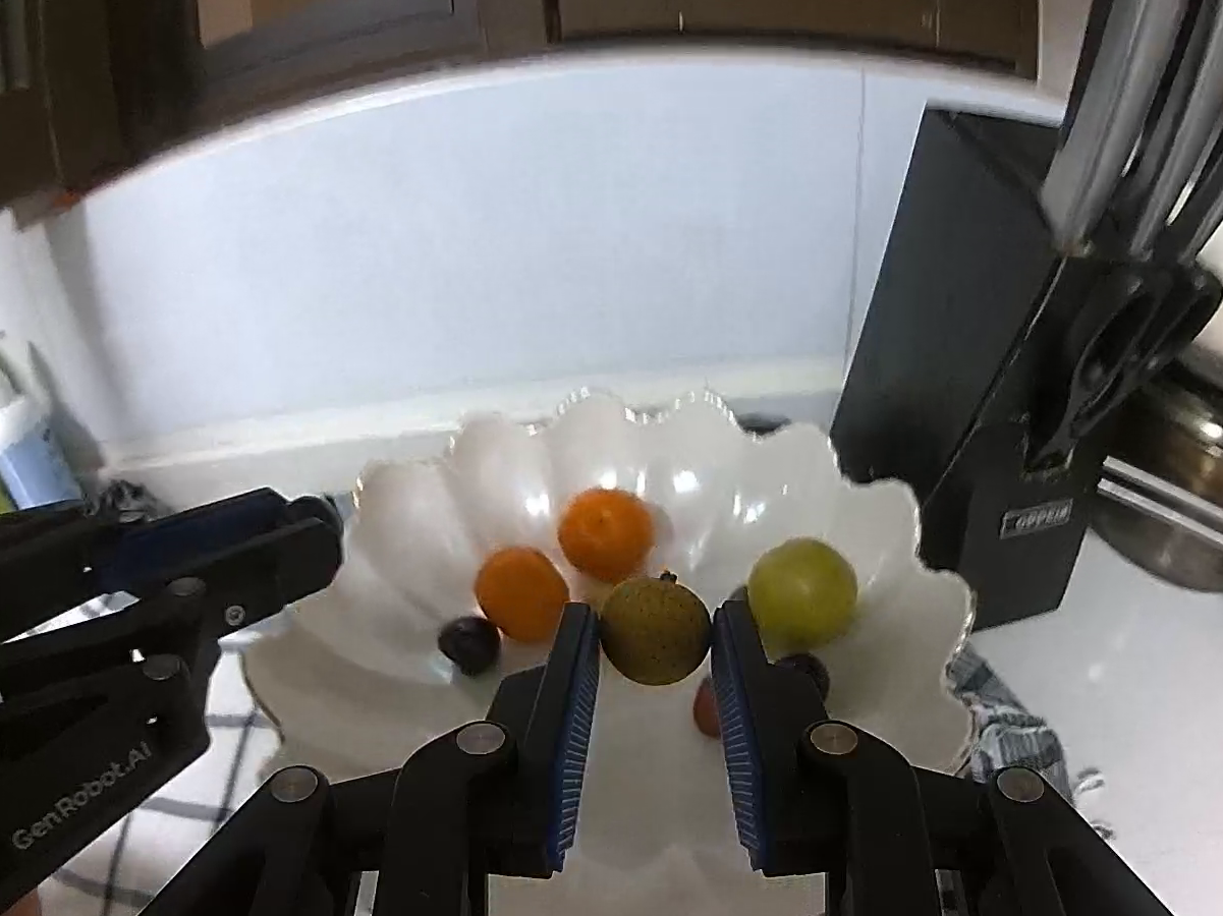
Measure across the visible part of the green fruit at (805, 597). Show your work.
Physical size ≈ 4.6 cm
Edges: (783, 543), (824, 643)
Apparent size = sqrt((824 - 783)^2 + (643 - 543)^2) = 108 px
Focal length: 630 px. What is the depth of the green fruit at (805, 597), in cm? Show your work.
Distance from the camera = focal length * physical size / apparent size = 630 * 4.6 / 108 = 26.8 cm
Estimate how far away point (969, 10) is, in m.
0.326
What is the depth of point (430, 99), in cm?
28.2
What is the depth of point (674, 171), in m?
0.324
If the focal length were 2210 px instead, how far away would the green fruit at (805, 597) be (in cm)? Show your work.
Distance from the camera = focal length * physical size / apparent size = 2210 * 4.6 / 108 = 94.1 cm
